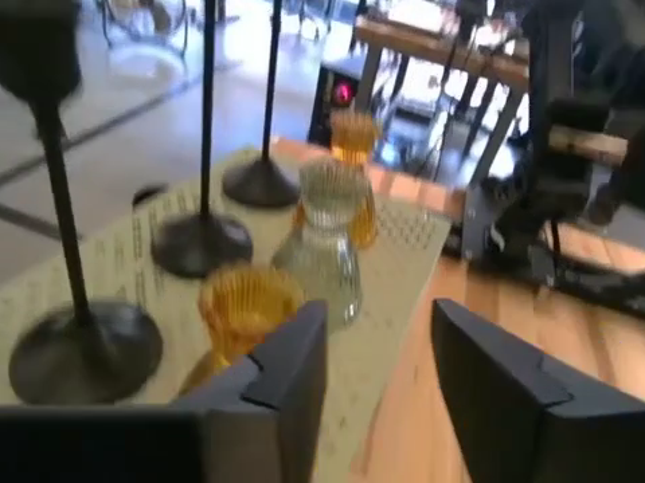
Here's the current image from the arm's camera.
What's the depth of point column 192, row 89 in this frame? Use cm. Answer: 306.8 centimetres
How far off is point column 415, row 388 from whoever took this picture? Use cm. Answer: 42.7 centimetres
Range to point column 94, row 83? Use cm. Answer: 285.2 centimetres
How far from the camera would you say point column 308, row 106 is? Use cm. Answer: 300.3 centimetres
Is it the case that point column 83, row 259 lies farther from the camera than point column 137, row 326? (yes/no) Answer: Yes
